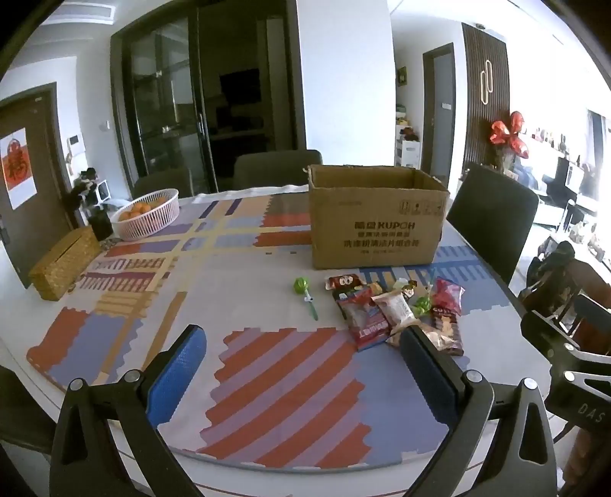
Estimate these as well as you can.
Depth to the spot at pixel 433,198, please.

I'd say 13 inches.

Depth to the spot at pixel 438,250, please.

I'd say 17 inches.

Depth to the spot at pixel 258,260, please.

I'd say 18 inches.

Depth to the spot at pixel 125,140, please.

I'd say 54 inches.

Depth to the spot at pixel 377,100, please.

I'd say 47 inches.

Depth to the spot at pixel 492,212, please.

I'd say 25 inches.

